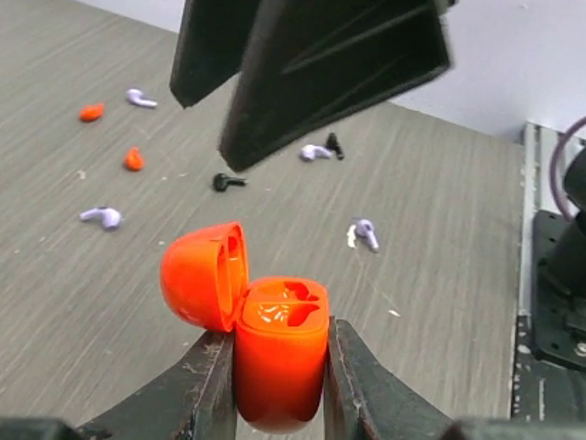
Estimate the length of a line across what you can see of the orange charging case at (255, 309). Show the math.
Physical span ≈ 4.7 cm
Endpoints: (202, 230), (319, 405)
Span in pixels = √((319 - 202)² + (405 - 230)²) = 211 px
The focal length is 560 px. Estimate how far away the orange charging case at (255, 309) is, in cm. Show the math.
Distance = focal length · physical span / span in pixels = 560 · 4.7 / 211 = 12.5 cm
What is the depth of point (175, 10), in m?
0.774
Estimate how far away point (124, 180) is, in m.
0.498
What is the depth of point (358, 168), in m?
0.577
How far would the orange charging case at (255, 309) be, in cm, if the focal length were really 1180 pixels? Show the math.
Distance = focal length · physical span / span in pixels = 1180 · 4.7 / 211 = 26.3 cm
